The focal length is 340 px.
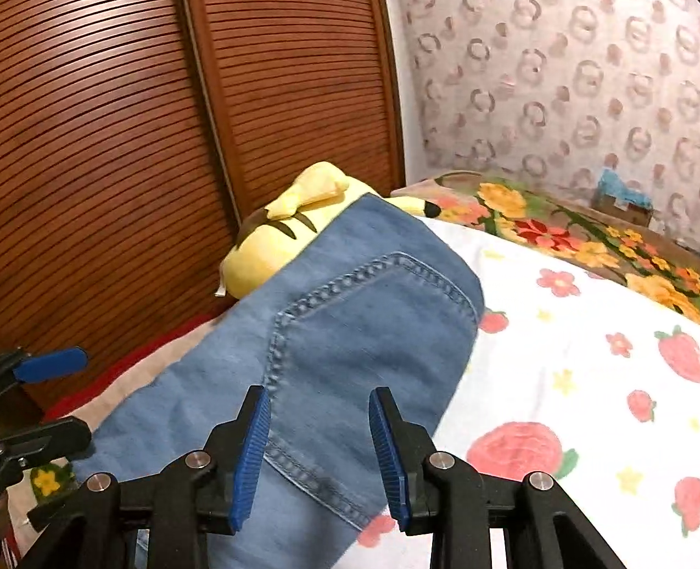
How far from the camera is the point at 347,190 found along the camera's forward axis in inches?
27.81

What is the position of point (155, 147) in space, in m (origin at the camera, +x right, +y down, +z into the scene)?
(-0.381, -0.290, 0.575)

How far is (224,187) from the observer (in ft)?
2.414

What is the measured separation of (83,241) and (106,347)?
240 millimetres

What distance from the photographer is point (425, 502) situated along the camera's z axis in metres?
0.070

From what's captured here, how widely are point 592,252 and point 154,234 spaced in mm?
1202

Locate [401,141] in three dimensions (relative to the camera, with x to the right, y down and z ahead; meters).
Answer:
(0.205, -0.543, 1.221)

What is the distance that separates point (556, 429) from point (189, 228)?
2.451 ft

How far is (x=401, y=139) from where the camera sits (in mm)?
1213

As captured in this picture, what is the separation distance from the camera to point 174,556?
0.145 ft

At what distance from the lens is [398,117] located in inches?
45.87

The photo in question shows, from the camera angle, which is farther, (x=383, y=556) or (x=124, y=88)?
(x=124, y=88)

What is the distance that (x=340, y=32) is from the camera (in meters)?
0.844

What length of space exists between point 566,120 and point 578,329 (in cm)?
175.6

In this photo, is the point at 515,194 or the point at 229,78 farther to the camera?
the point at 515,194

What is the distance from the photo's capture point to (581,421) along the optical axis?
9.28 inches

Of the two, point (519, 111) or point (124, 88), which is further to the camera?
point (519, 111)
